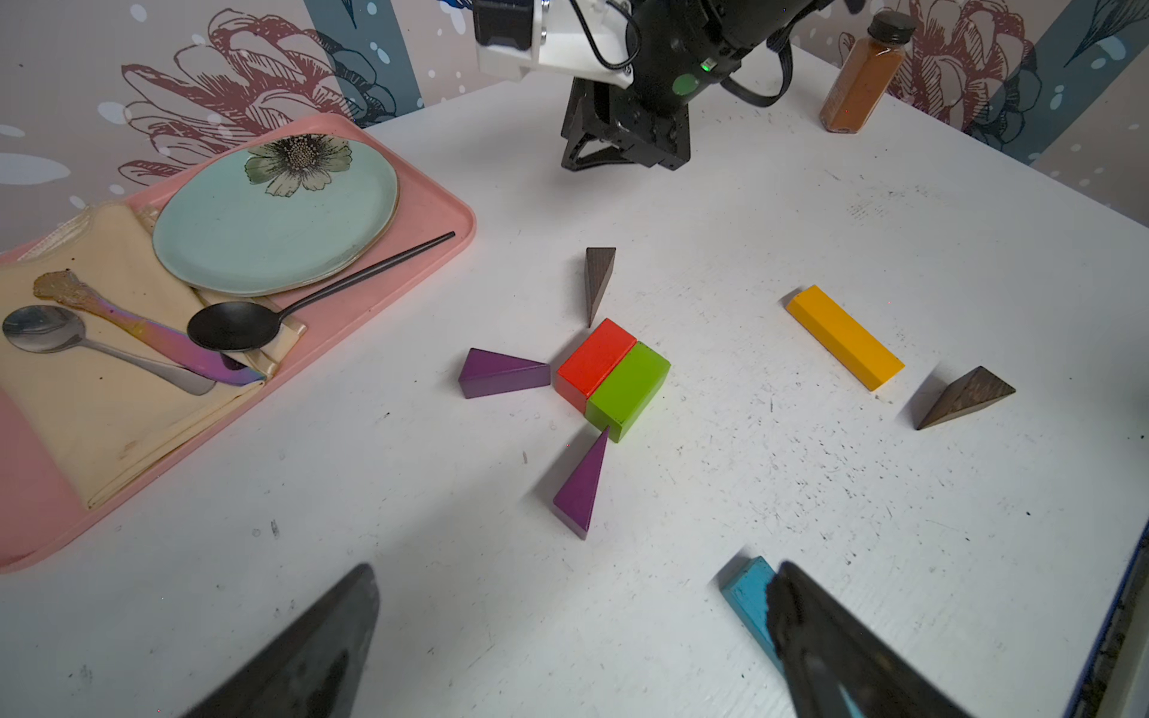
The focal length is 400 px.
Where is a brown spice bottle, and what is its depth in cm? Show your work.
Position in the image: (875, 58)
Opposite edges: (846, 60), (888, 84)
Span in pixels = √((888 - 846)² + (84 - 60)²) = 48 px
True span ≈ 5.3 cm
Depth = focal length · true span / span in pixels = 400 · 5.3 / 48 = 44.2 cm
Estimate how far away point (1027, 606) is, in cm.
24.6
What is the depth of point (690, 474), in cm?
27.8
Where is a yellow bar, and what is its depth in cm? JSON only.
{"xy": [820, 315], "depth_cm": 33.6}
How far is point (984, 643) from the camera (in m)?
0.235
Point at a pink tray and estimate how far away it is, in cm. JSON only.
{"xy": [437, 215], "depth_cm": 39.2}
